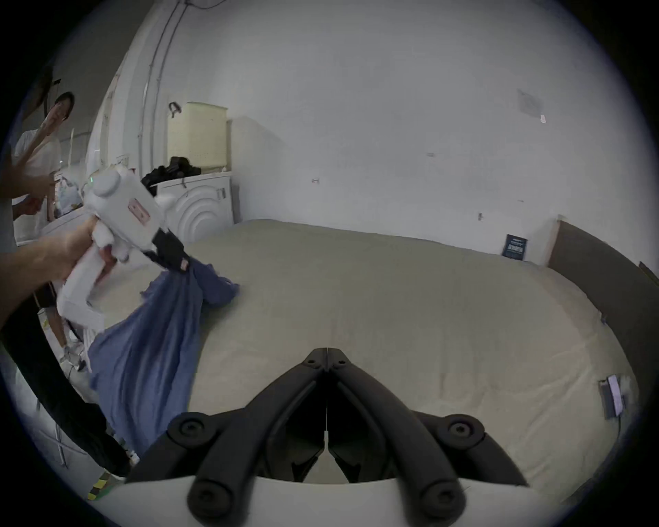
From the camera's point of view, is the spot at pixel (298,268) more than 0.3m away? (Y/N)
Y

